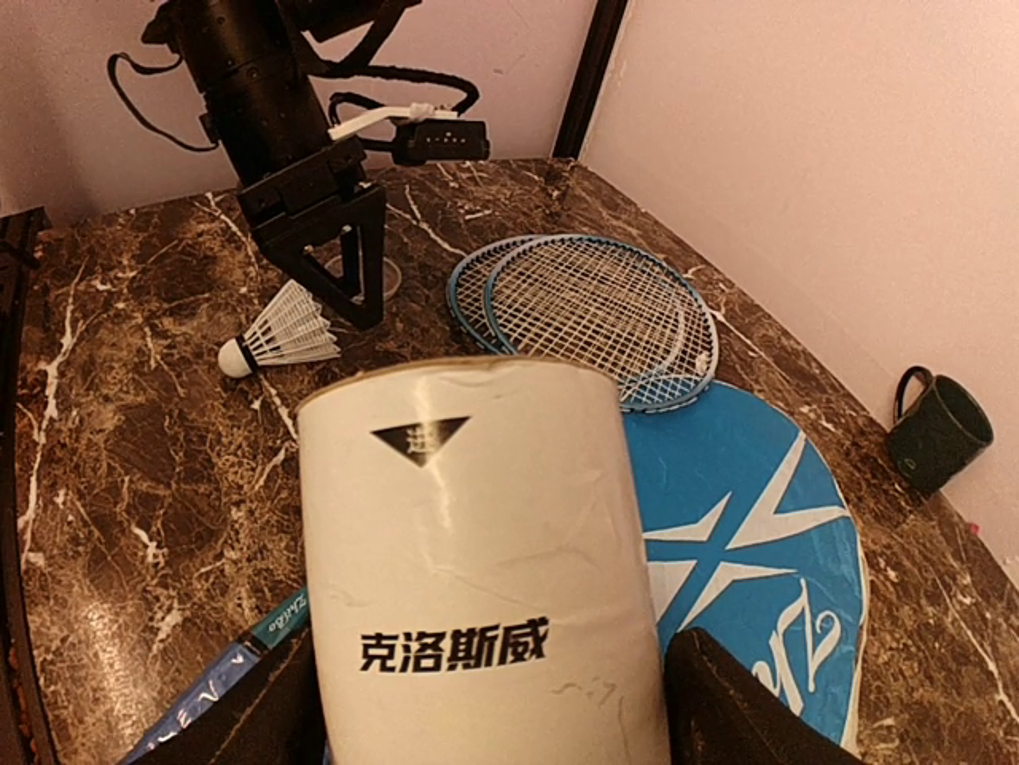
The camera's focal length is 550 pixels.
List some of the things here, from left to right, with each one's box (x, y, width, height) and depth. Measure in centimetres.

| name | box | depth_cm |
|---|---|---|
| badminton racket | [484, 234, 234, 177] | 48.9 |
| dark green mug | [887, 367, 107, 127] | 37.4 |

